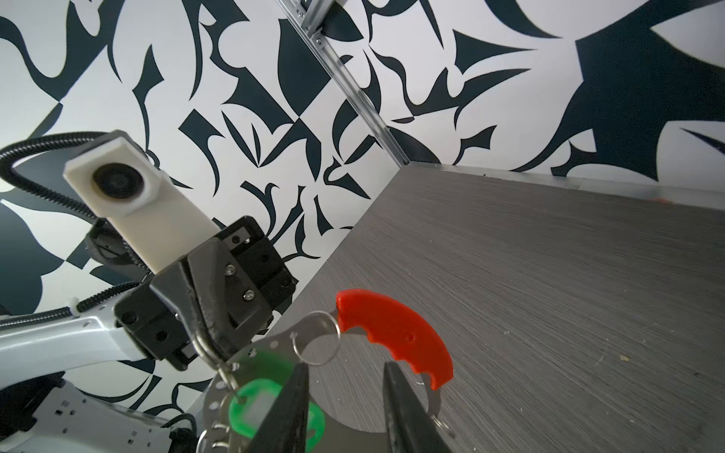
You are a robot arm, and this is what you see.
Input: camera to the green key tag at (251, 416) distance pls
Tell me briefly.
Output: Roughly 102 millimeters.
Input: Where along the depth axis is the curved red segment at (392, 333), counting from the camera? Tell me briefly.
Output: 118 millimeters, roughly.
Input: Find the distance between the spot at (296, 211) and the camera. Tell me briefly.
Output: Maybe 708 millimeters.
Input: How far would I have to move to get from the curved red segment at (392, 333) to the spot at (152, 388) in a straight line? Tell me briefly.
Output: 872 millimeters or so.
Input: What's the range from the camera to the spot at (205, 127)? Tell me briefly.
Output: I'd estimate 581 millimeters.
Input: Along the viewing direction, how far away is the spot at (555, 53)? Tell me briefly.
Output: Roughly 292 millimeters from the viewpoint.
Input: Is the spot at (152, 388) nearer the camera than the spot at (636, 127), or is it the reverse? Tell me briefly.
Output: The spot at (636, 127) sits closer.
